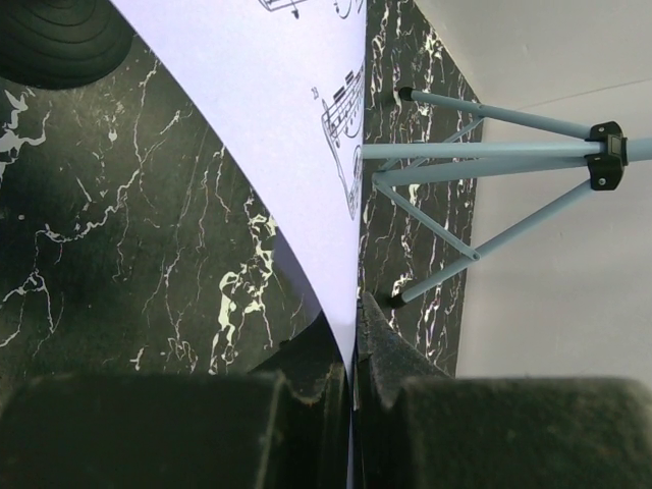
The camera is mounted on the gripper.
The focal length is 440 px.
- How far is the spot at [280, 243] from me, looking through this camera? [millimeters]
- 452 millimeters
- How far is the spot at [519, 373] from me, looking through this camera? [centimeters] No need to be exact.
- 76 centimeters
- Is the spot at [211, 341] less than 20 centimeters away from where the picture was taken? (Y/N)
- N
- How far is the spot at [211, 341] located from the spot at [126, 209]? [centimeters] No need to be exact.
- 13 centimeters
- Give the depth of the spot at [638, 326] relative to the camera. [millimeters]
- 662 millimeters
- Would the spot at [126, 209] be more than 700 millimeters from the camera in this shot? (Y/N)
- N
